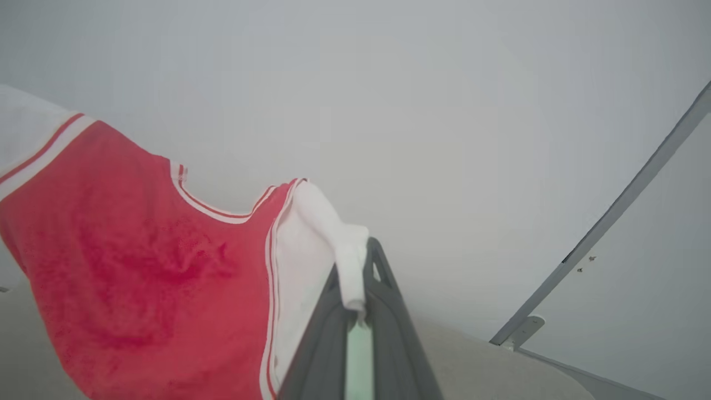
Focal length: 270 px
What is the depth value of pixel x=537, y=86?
About 14.2 inches
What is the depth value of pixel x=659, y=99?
About 12.8 inches
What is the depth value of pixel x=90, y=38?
About 21.7 inches
